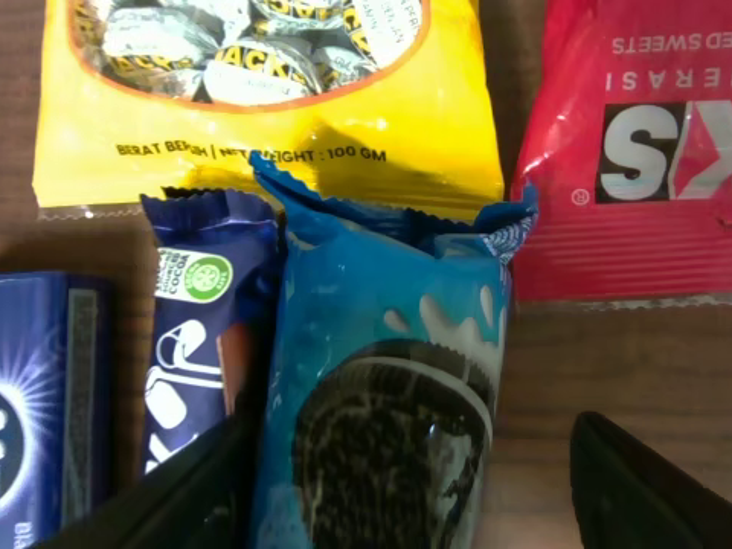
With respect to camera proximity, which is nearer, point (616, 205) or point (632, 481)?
point (632, 481)

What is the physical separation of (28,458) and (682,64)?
0.497 feet

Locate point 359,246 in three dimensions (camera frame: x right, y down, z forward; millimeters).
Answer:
(-1, -5, 81)

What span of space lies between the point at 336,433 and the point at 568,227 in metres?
0.063

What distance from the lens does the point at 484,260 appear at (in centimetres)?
8.2

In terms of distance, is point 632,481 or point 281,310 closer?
point 632,481

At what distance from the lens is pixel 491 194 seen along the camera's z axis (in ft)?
0.323

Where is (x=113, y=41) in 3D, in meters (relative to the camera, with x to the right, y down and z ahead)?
(-0.054, -0.051, 0.111)

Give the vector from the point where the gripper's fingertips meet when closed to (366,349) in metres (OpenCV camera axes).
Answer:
(-0.007, -0.023, -0.018)

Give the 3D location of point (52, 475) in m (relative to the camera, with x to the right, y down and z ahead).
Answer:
(-0.063, 0.041, 0.106)

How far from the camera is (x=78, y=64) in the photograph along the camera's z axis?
0.370 feet

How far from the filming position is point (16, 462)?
10.6 centimetres

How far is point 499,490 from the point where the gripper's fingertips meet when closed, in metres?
0.033

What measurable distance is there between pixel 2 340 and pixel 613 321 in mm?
133

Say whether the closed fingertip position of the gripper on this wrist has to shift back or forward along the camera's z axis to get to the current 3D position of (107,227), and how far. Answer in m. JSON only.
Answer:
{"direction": "forward", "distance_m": 0.036}

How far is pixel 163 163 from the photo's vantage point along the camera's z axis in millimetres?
112

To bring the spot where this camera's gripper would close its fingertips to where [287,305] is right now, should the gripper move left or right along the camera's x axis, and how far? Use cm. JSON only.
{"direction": "left", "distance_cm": 2.1}

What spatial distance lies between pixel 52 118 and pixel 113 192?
0.020 metres

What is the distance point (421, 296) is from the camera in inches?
3.06

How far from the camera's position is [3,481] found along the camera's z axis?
105 mm

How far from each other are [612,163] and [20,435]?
0.435 feet

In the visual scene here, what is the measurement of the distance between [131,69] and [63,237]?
4.9cm

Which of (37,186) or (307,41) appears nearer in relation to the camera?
(307,41)

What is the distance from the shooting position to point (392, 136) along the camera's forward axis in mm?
97

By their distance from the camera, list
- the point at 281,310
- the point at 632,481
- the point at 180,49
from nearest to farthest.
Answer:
the point at 632,481 → the point at 281,310 → the point at 180,49

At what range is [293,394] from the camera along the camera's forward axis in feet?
0.262

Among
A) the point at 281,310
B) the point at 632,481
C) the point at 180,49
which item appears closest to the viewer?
the point at 632,481
